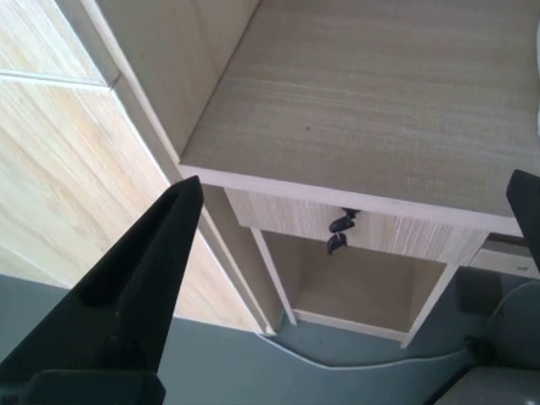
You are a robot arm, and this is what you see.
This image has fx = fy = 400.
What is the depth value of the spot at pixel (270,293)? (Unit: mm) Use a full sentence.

Along the camera's viewing axis, the spot at pixel (270,293) is 781 mm out.

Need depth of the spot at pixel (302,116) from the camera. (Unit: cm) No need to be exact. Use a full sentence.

The estimated depth of the spot at pixel (302,116) from the camera is 39 cm.

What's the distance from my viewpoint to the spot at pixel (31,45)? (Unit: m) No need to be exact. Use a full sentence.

The camera is separated from the spot at pixel (31,45) by 0.27 m.

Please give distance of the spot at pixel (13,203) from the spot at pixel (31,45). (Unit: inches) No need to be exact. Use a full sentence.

In the real scene, the spot at pixel (13,203) and the spot at pixel (31,45) are separated by 13 in, point to point.

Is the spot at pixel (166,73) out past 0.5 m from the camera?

Nope

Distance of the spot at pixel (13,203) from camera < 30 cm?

Nope

